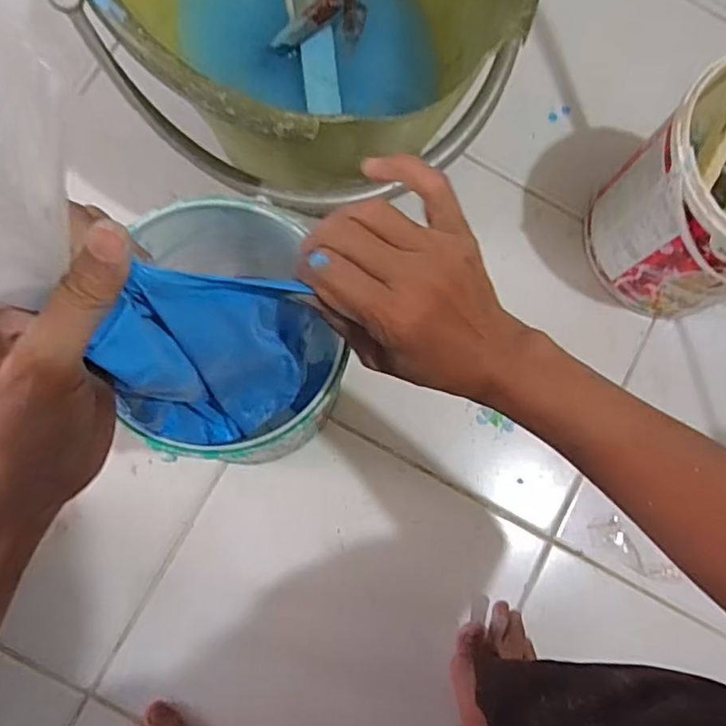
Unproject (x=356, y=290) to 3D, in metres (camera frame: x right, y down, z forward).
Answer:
(-0.002, -0.031, 0.266)

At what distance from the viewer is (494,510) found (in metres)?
0.588

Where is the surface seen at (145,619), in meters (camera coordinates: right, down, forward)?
(-0.198, 0.237, 0.545)

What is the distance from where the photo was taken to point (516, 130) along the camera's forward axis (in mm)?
675

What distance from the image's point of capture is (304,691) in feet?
1.778

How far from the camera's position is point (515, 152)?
2.185ft

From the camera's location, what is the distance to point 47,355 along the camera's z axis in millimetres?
211

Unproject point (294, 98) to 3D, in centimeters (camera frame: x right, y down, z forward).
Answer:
(-6.1, -23.8, 55.6)

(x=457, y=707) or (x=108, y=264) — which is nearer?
(x=108, y=264)

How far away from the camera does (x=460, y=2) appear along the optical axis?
0.526 metres

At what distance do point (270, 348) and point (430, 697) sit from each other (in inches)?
15.95

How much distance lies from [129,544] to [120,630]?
0.255ft

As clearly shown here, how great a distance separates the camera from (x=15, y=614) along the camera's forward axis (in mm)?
529

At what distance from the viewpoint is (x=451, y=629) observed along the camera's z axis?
0.558 meters

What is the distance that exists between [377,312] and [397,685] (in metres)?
0.434

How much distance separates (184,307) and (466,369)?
13.5cm

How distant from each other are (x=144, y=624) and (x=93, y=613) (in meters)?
0.047

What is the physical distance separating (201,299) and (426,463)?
376 mm

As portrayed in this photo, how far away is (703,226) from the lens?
0.466 meters

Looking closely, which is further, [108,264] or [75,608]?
[75,608]
